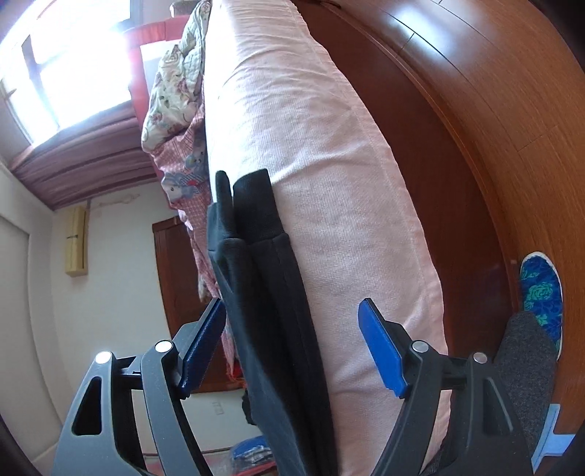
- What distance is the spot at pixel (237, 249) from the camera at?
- 5.7 in.
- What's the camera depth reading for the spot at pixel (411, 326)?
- 5.8 in.
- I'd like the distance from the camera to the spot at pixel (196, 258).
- 47.5 in.
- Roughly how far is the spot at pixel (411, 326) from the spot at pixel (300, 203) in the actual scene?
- 5.0 in.
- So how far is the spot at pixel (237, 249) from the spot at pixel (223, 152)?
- 5.8 in.
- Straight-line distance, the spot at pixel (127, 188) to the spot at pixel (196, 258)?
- 76.3 in.
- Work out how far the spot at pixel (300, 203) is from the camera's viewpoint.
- 6.7 in.
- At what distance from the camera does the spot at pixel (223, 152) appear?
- 9.2 in.
